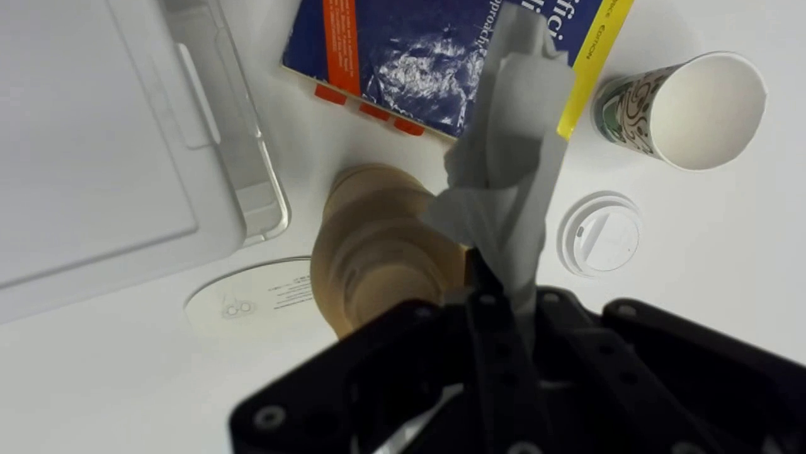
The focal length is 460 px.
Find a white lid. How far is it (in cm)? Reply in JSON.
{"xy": [600, 232], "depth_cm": 45.1}
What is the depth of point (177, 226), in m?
0.293
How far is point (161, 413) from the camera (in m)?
0.464
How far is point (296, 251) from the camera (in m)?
0.434
